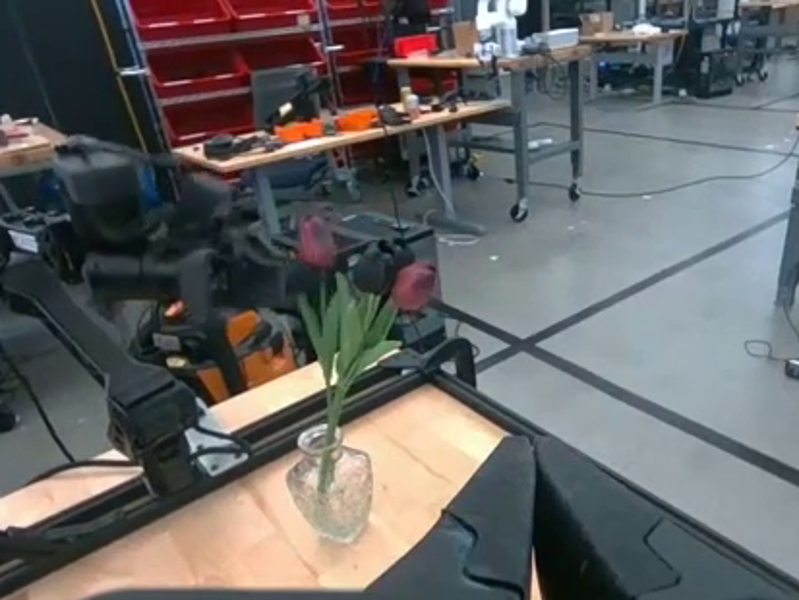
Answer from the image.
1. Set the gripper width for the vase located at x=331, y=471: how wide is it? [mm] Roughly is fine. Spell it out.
Ninety-two millimetres.
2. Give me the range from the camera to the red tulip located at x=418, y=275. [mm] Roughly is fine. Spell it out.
Five hundred twenty-seven millimetres.
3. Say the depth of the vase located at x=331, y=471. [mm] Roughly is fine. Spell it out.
Six hundred forty-four millimetres.
